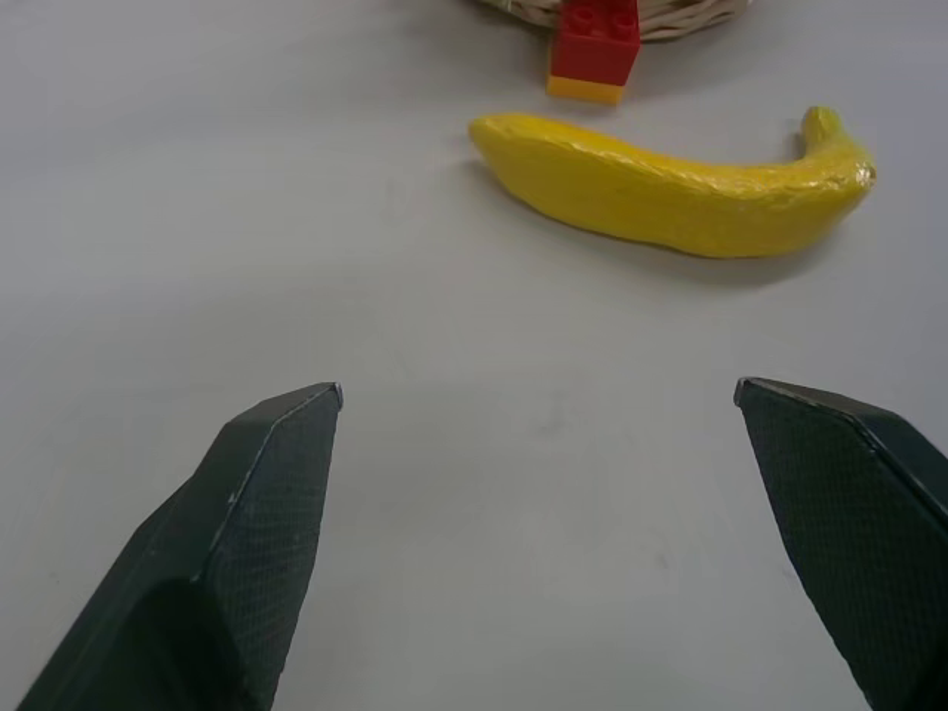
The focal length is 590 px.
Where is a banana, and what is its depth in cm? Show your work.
Position in the image: (597, 184)
Endpoints: (507, 188), (874, 180)
Apparent size = sqrt((874 - 507)^2 + (188 - 180)^2) = 367 px
Physical size: about 12.3 cm
Depth = focal length * physical size / apparent size = 590 * 12.3 / 367 = 19.8 cm
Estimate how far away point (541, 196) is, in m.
0.21
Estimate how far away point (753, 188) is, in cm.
18.4
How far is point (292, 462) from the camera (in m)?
0.08
